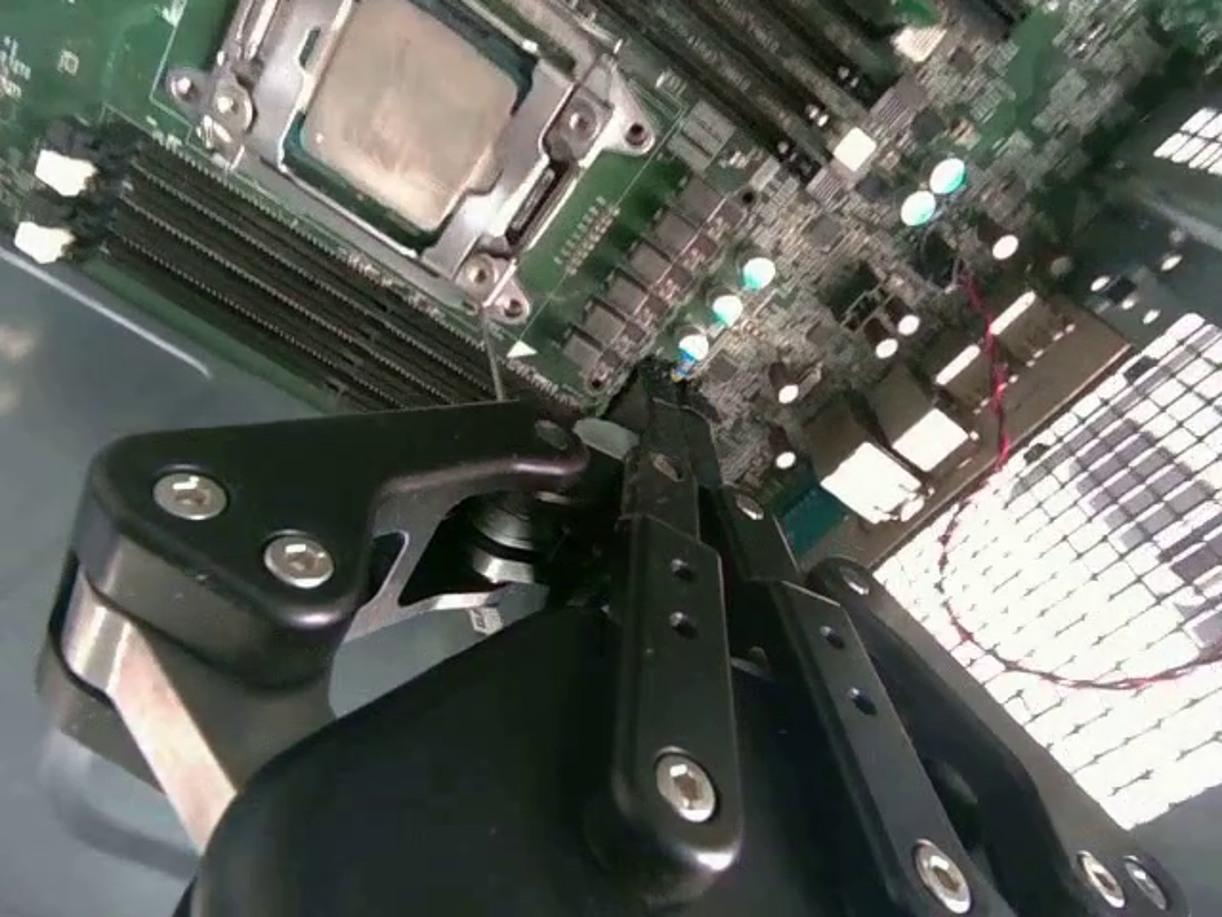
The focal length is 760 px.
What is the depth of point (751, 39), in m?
0.171
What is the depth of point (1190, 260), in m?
0.166
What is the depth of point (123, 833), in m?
0.126
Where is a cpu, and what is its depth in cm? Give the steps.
Position in the image: (407, 109)
Opposite edges: (330, 61), (485, 162)
Apparent size = sqrt((485 - 330)^2 + (162 - 61)^2) = 185 px
Actual size ≈ 4.0 cm
Distance = focal length * actual size / apparent size = 760 * 4.0 / 185 = 16.4 cm
